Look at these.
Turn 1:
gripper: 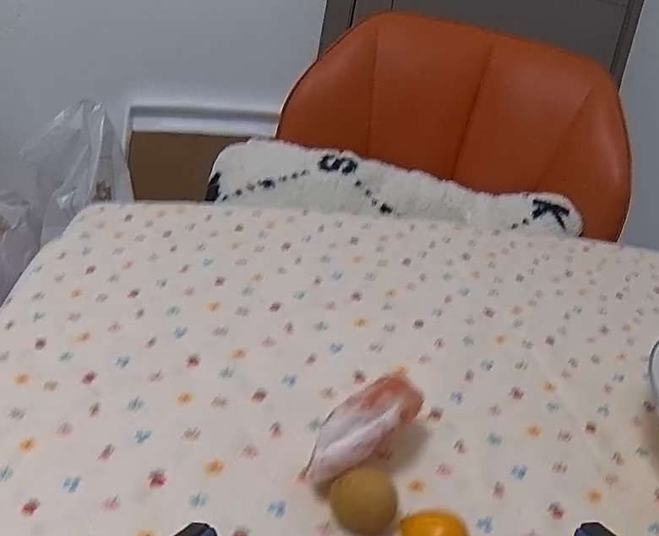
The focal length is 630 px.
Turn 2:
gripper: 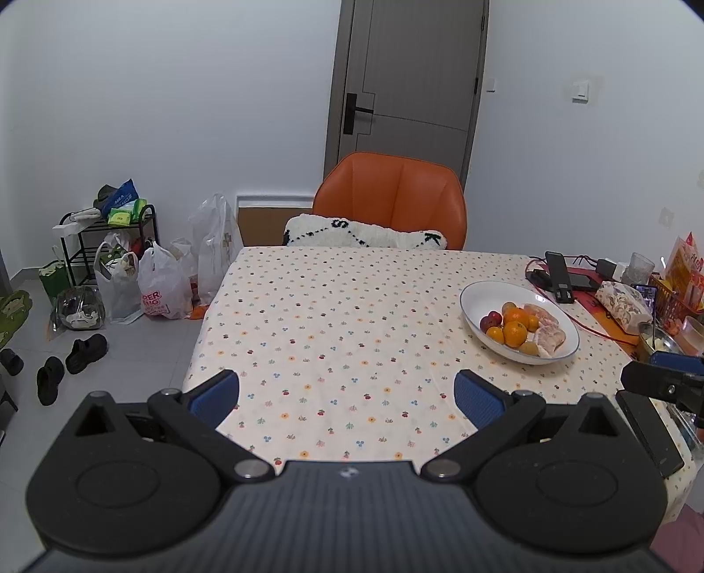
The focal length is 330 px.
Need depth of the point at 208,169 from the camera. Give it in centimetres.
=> 163.6
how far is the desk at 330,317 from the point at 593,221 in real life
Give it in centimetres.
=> 114.6
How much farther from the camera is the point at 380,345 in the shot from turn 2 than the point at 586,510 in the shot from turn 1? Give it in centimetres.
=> 16.8
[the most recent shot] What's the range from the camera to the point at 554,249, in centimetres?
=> 122.2
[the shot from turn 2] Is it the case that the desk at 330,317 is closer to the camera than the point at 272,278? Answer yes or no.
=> yes
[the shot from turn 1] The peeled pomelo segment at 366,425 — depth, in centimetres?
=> 25.3
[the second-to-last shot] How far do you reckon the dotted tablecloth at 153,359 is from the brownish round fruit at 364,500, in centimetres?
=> 15.0
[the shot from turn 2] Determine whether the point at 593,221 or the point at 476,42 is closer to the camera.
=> point at 593,221
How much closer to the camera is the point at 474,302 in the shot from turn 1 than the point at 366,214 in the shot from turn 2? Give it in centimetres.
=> 60.7
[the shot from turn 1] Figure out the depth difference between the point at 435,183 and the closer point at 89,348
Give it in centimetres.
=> 48.1
